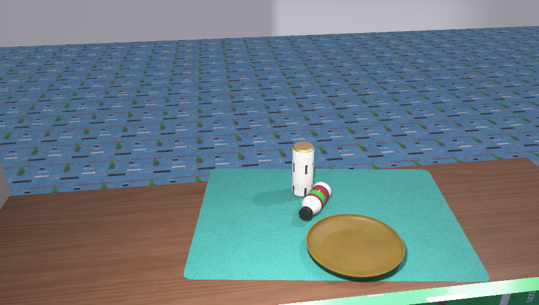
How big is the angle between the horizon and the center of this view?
About 28°
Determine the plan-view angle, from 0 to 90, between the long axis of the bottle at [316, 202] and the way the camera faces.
About 27°
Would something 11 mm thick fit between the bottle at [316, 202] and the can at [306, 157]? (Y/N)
N
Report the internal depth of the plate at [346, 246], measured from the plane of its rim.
About 18 mm
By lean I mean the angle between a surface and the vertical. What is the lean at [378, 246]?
About 90°
